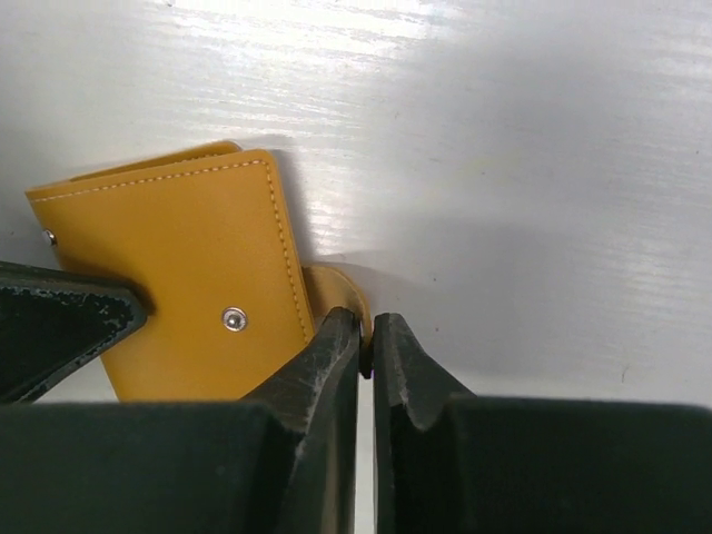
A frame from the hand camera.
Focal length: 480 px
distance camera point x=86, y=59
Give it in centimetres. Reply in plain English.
The distance between the lens and point x=86, y=59 is 14.7 centimetres.
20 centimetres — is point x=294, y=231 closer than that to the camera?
yep
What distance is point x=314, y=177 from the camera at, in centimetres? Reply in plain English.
Seen from the camera, point x=314, y=177 lies at a depth of 15.1 centimetres.
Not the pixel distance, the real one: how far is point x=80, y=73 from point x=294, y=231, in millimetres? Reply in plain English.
Point x=294, y=231 lies at a distance from point x=80, y=73 of about 80 millimetres.
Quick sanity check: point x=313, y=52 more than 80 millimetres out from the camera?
yep
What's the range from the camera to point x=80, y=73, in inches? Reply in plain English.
Along the camera's viewing axis, point x=80, y=73 is 5.8 inches out.
